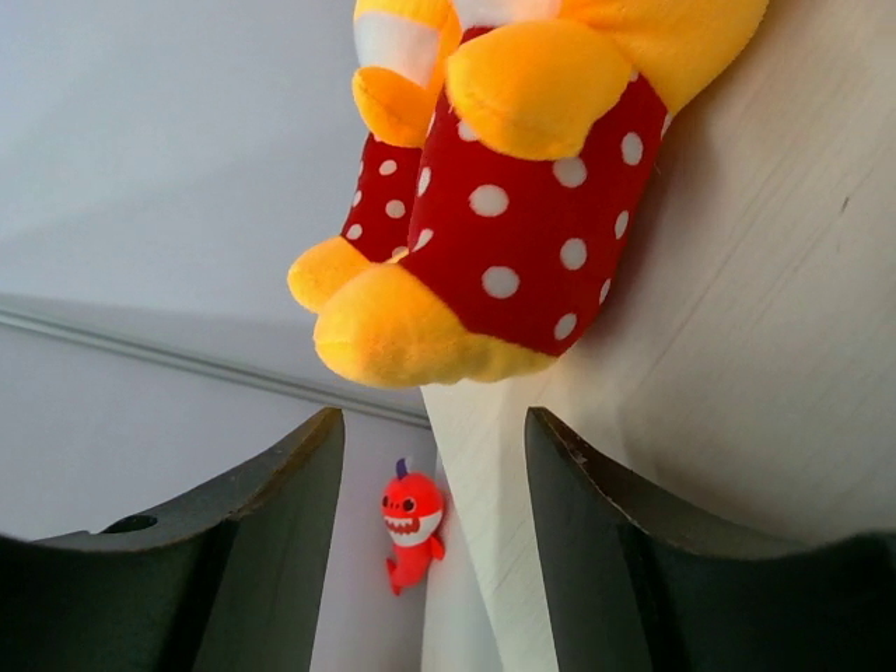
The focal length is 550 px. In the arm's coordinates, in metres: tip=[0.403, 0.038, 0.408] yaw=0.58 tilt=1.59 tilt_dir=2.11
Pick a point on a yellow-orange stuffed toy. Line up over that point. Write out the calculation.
Yellow-orange stuffed toy: pixel (564, 91)
Going straight down, the gripper lands at: (564, 456)
Gap right in the image ≈ 0.079 m
Gap up in the image ≈ 0.031 m
Image right, in the arm's axes = (cos(yaw), sin(yaw)) = (cos(0.58), sin(0.58)) = (0.836, 0.548)
Image up, in the arm's axes = (-sin(yaw), cos(yaw)) = (-0.548, 0.836)
Move = gap right * image right + gap up * image up = 0.079 * (0.836, 0.548) + 0.031 * (-0.548, 0.836) = (0.049, 0.069) m
Goal = tip + move = (0.403, 0.038) + (0.049, 0.069) = (0.452, 0.107) m
Length of the move = sqrt(0.049^2 + 0.069^2) = 0.085 m
Lined up before the move (within 0.02 m)? 0.085 >= 0.02, so no
